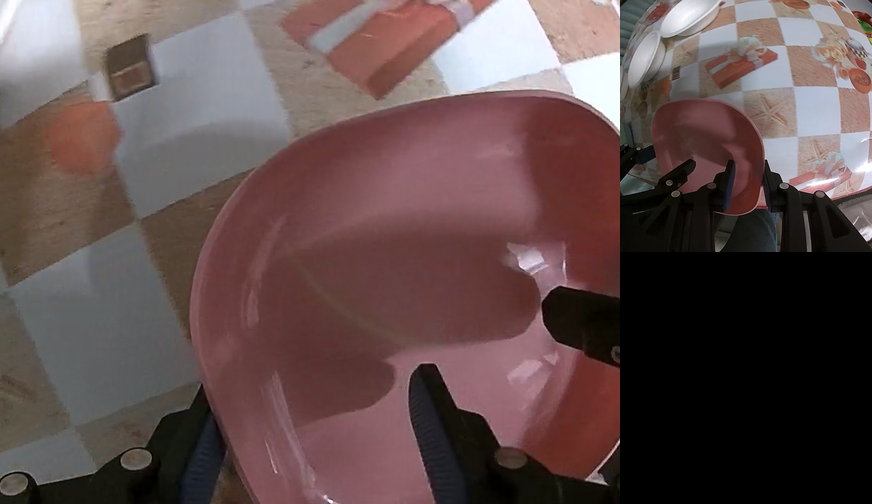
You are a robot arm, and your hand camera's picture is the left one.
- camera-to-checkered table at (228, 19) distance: 155 millimetres.
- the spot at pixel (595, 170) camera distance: 115 millimetres.
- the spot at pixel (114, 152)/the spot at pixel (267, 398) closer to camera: The spot at pixel (267, 398).
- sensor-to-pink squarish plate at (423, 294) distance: 131 millimetres.
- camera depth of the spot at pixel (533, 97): 106 millimetres.
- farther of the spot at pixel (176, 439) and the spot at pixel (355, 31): The spot at pixel (355, 31).
